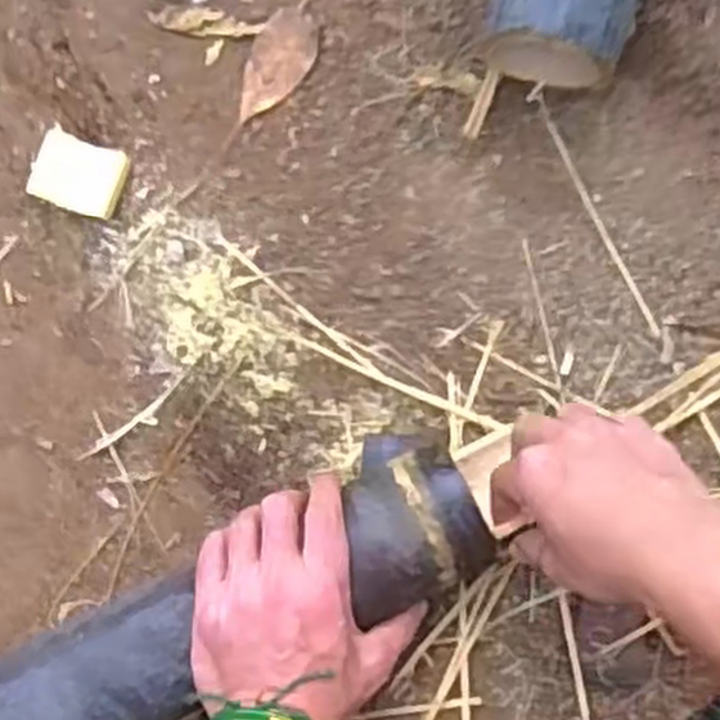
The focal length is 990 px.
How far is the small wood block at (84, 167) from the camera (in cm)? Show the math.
Opposite edges: (33, 159), (122, 194)
Actual span ≈ 6.3 cm
Span in pixels = √((122 − 33)² + (194 − 159)²) = 96 px
Depth = focal length × actual span / span in pixels = 990 × 6.3 / 96 = 65.0 cm
